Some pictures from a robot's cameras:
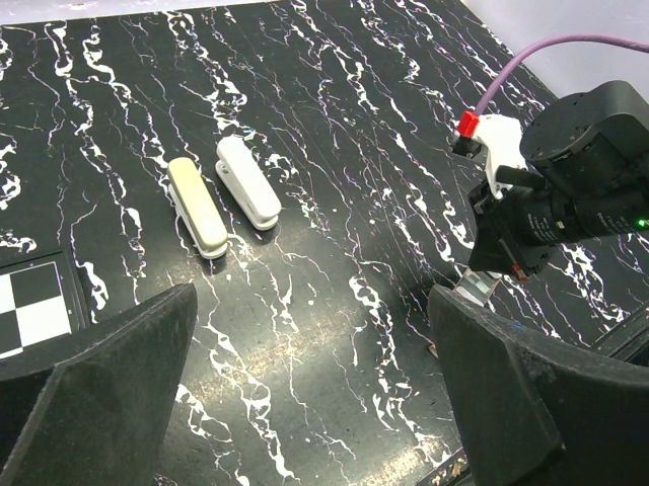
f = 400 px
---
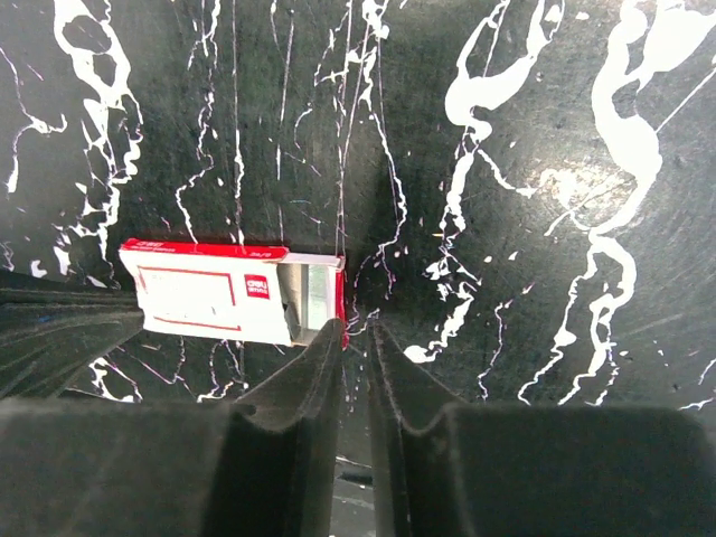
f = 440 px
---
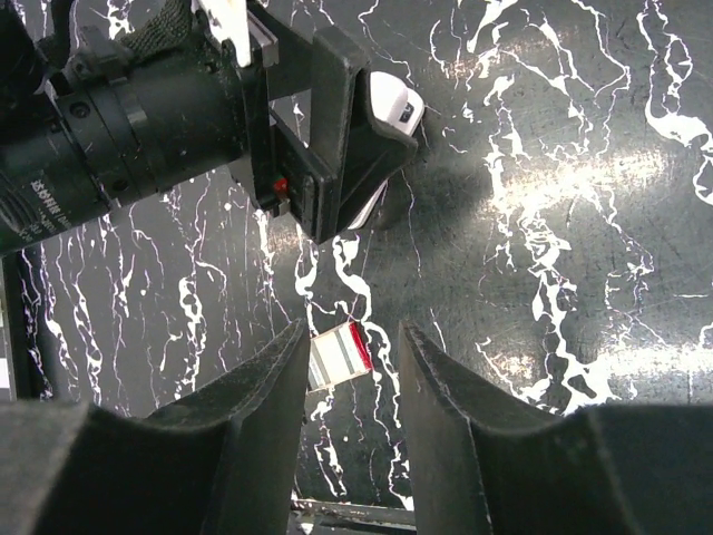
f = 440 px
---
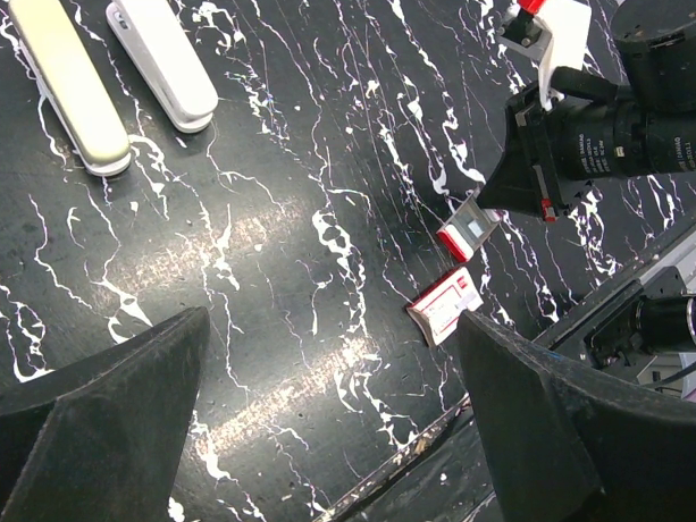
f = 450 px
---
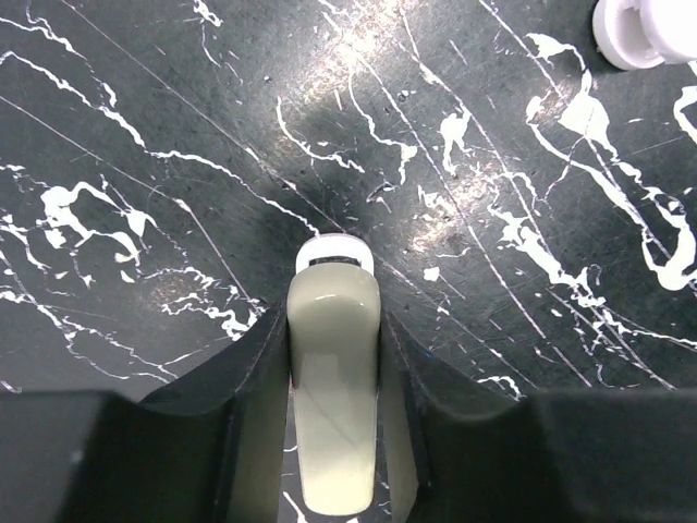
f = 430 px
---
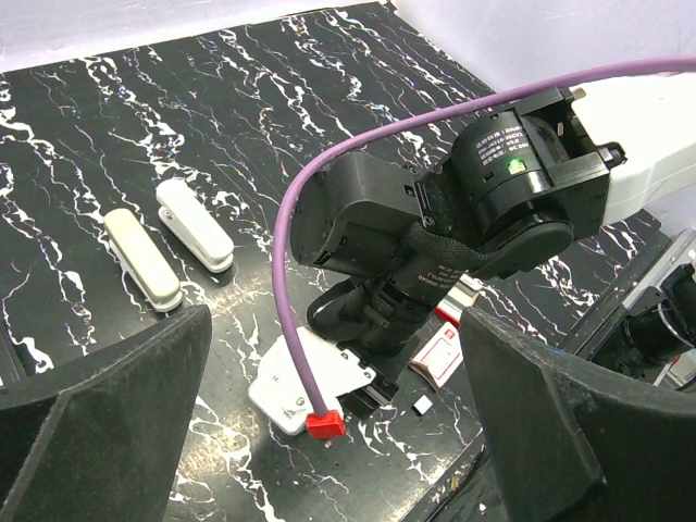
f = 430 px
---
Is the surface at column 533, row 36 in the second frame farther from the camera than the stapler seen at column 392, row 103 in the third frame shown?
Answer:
No
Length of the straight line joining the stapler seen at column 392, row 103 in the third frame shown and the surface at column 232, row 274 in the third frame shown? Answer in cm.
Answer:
About 20.7 cm
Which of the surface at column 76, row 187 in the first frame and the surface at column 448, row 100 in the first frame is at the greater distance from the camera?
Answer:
The surface at column 448, row 100 in the first frame
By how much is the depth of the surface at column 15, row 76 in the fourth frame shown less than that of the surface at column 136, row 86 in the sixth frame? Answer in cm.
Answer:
30.3 cm
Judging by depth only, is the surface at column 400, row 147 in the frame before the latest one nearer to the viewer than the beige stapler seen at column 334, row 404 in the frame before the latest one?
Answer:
No
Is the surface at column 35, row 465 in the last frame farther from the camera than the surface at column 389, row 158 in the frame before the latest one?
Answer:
No
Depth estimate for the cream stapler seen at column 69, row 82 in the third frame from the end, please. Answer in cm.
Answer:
About 25.8 cm
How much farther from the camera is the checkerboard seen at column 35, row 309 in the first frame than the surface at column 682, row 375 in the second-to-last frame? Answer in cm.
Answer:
14.9 cm
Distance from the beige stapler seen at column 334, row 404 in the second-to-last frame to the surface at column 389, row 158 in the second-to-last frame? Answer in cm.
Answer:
About 8.9 cm
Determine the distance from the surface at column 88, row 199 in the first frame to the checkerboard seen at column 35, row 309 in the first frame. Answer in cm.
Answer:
About 13.3 cm
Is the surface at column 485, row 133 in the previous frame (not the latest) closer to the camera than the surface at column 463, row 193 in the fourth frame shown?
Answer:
Yes
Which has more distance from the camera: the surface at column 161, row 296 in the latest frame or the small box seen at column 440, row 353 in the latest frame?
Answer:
The small box seen at column 440, row 353 in the latest frame
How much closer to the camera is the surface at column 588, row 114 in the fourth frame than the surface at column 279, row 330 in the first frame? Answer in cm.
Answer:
9.1 cm
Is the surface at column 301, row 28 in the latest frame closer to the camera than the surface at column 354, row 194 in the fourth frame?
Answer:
No
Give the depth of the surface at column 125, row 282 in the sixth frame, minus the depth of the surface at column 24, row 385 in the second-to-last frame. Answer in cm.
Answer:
24.1 cm
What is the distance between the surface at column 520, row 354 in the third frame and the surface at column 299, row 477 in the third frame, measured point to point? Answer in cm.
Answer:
About 21.2 cm
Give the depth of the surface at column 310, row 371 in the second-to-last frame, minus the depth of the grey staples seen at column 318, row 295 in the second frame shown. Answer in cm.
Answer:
-3.6 cm
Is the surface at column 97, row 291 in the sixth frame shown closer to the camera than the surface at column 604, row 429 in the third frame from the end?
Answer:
No
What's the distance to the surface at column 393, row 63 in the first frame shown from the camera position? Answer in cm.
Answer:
About 66.7 cm
